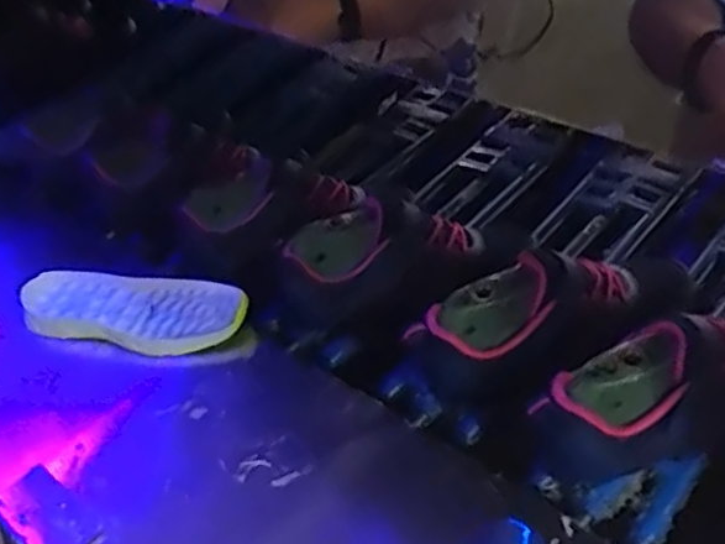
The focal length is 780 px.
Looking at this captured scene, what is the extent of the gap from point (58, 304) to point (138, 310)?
0.076 meters

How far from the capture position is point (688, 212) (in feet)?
2.466

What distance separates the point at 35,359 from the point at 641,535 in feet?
1.640

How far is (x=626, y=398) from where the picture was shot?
514mm

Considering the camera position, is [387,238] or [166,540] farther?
[387,238]

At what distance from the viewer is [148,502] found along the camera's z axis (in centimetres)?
54.1

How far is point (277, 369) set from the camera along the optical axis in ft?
2.072

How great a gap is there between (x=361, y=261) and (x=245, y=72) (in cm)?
48.7

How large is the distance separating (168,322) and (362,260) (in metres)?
0.177

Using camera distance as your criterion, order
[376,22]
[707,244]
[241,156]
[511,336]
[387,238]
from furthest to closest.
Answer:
[376,22]
[241,156]
[707,244]
[387,238]
[511,336]

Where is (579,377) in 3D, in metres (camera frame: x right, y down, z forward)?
(0.142, 0.070, 0.516)

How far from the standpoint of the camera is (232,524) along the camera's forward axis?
20.60 inches

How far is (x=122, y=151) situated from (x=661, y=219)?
21.90 inches

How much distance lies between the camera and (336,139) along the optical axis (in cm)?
101.0

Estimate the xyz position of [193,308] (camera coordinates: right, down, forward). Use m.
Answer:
(-0.149, 0.032, 0.679)

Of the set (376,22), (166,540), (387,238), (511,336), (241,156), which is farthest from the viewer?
(376,22)

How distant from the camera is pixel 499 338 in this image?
1.934 ft

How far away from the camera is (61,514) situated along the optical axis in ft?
1.746

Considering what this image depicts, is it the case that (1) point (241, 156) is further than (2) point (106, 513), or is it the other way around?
(1) point (241, 156)

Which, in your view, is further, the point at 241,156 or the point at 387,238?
the point at 241,156

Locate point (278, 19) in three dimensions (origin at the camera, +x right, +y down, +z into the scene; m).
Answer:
(-0.113, -0.337, 1.052)

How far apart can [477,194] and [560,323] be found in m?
0.281

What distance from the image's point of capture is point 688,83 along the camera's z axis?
675 mm
